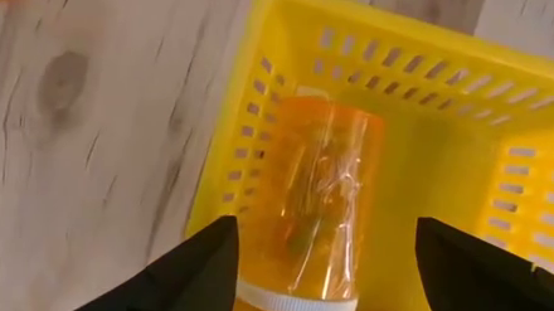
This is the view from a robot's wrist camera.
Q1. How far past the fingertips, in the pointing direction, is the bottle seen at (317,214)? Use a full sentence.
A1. To be level with the bottle seen at (317,214), the gripper must still advance 2.1 centimetres.

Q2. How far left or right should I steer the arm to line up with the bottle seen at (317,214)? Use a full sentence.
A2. The arm's lateral step to align the jaws with the bottle seen at (317,214) is 0.3 centimetres to the left.

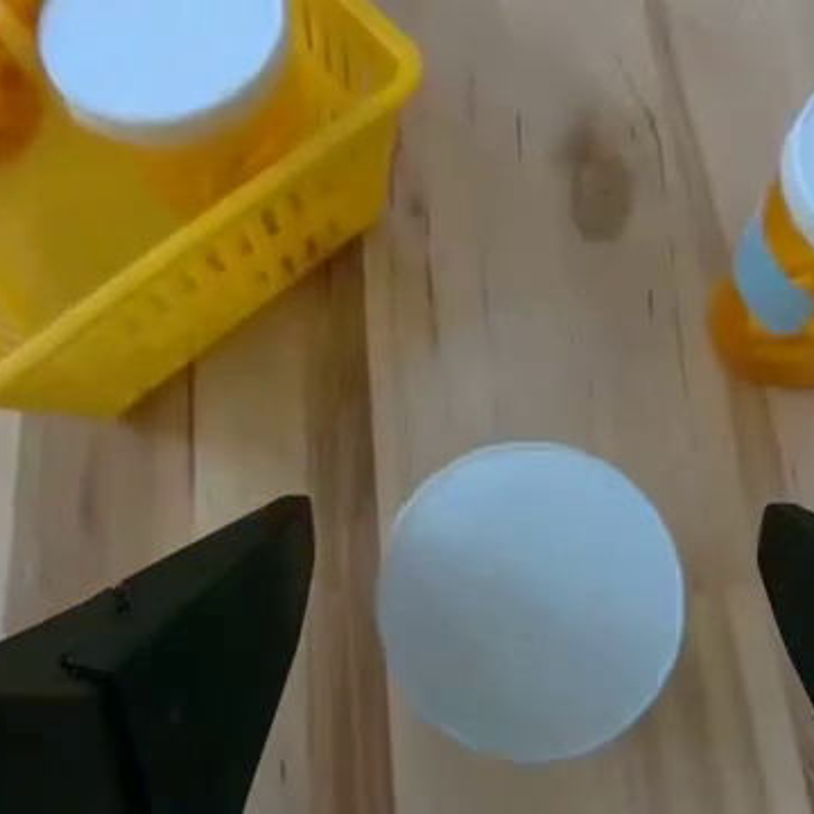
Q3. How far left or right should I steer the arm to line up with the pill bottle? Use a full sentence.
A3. The arm's lateral step to align the jaws with the pill bottle is 0.3 centimetres to the left.

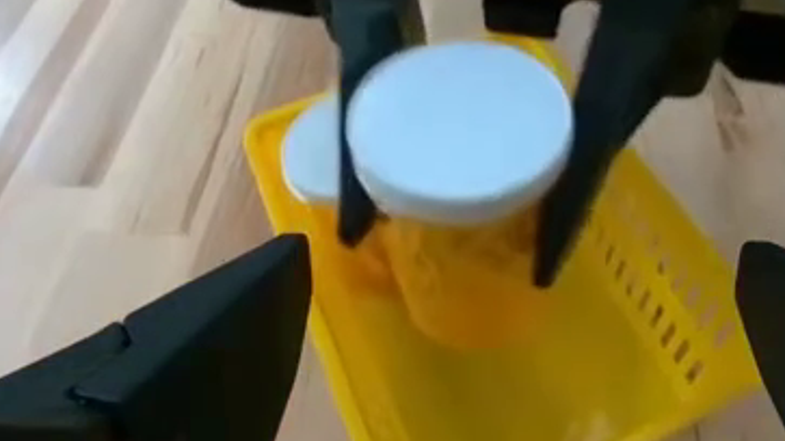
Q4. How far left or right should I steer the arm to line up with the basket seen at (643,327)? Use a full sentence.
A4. The arm's lateral step to align the jaws with the basket seen at (643,327) is 4.9 centimetres to the right.

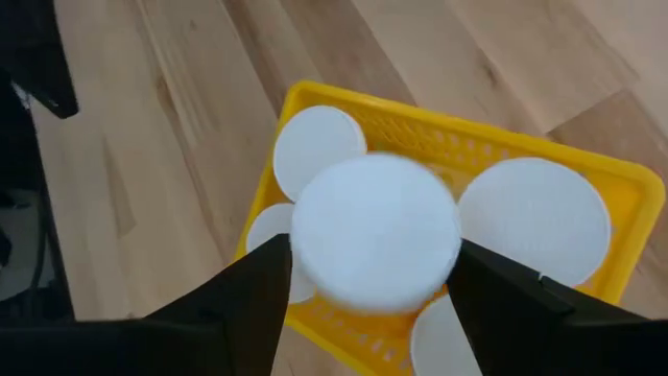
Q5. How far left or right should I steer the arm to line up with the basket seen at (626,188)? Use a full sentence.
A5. The arm's lateral step to align the jaws with the basket seen at (626,188) is 8.3 centimetres to the right.

